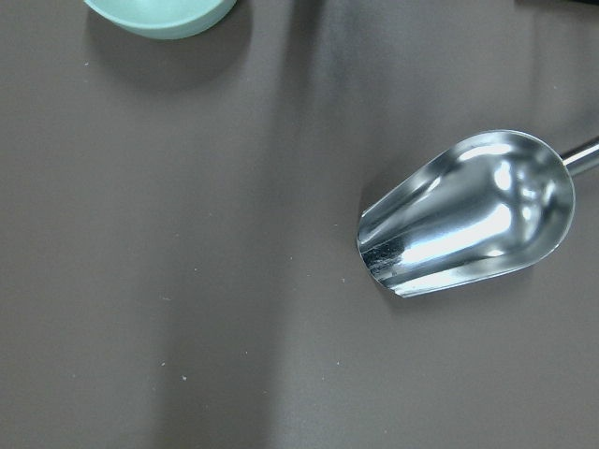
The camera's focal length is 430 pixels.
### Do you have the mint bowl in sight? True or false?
True.

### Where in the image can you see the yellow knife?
Can't see any yellow knife.

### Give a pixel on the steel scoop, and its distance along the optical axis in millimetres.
(x=469, y=214), 312 mm

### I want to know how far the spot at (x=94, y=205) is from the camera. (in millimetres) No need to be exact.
About 343 mm.

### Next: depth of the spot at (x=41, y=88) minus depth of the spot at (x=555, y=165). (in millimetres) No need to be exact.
About 49 mm.

